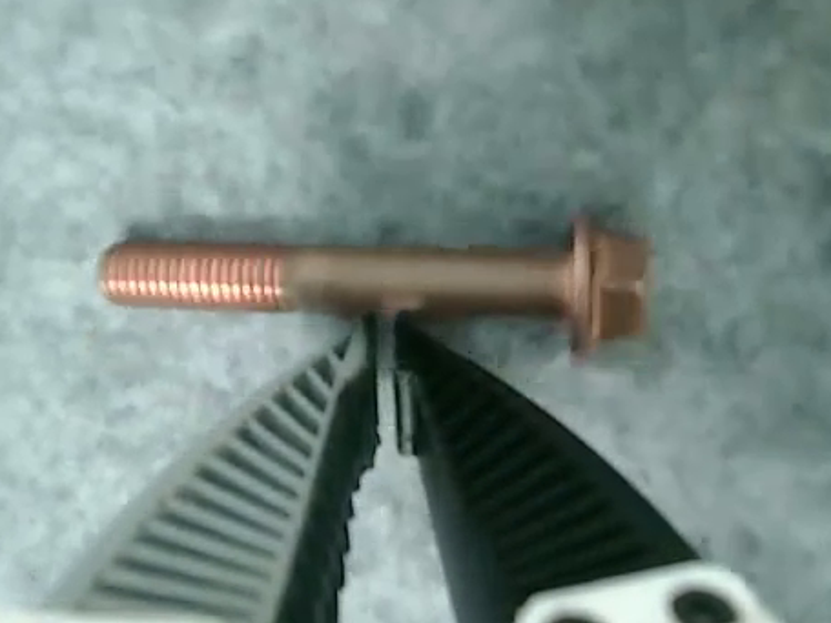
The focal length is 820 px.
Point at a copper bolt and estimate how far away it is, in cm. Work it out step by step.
Pixel: (379, 275)
Edge pixels: (149, 240), (646, 291)
Apparent span = √((646 − 149)² + (291 − 240)²) = 500 px
Physical span ≈ 7.7 cm
Distance = focal length × physical span ÷ apparent span = 820 × 7.7 ÷ 500 = 12.6 cm
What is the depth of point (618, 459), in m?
0.136
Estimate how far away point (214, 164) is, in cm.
12.8
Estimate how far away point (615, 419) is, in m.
0.134
